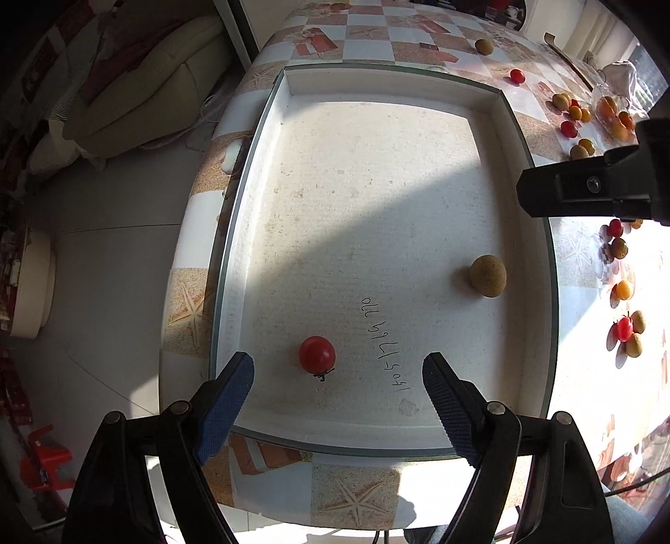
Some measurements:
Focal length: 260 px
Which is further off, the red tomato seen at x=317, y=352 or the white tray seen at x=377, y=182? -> white tray
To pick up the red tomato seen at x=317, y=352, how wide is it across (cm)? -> 2.2
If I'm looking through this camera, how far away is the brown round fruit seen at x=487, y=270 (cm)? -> 13.8
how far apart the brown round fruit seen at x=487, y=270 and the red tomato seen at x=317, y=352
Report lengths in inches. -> 4.4
